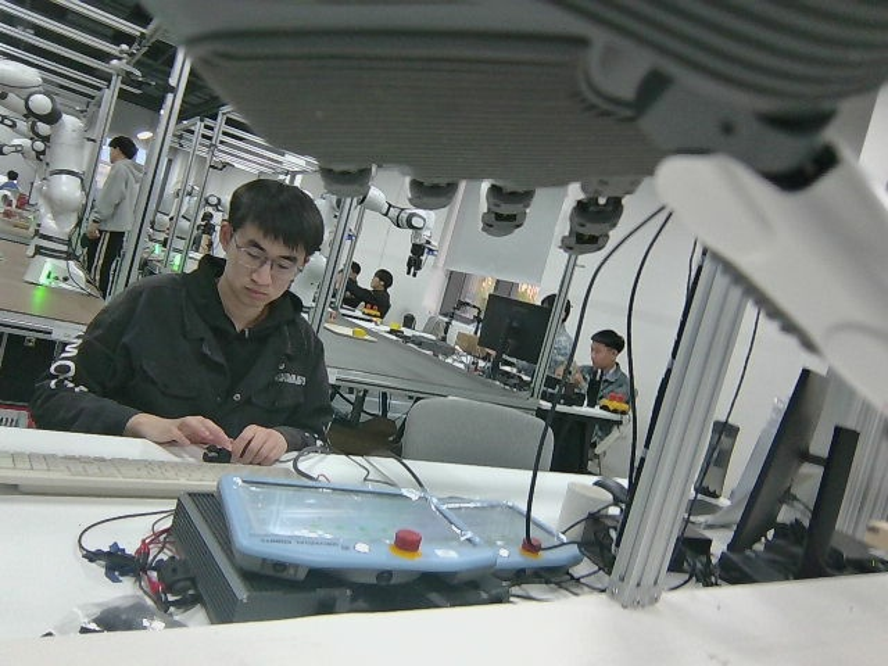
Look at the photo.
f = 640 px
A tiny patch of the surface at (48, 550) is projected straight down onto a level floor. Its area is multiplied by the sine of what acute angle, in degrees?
90°
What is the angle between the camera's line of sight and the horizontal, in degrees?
4°
